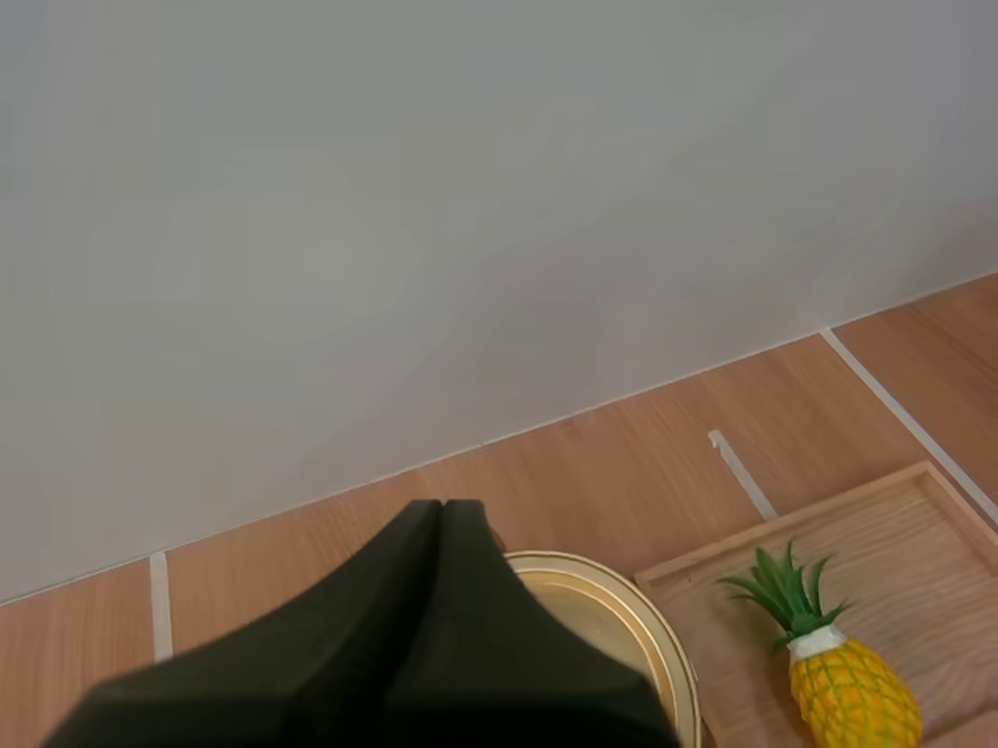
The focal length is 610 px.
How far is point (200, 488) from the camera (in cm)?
41.2
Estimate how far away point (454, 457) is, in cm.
51.0
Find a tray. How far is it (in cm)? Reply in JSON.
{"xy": [916, 553], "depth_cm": 44.6}
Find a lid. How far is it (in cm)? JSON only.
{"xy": [587, 596], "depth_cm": 36.7}
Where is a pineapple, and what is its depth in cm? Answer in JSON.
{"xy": [853, 702], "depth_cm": 33.9}
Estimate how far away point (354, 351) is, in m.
0.36
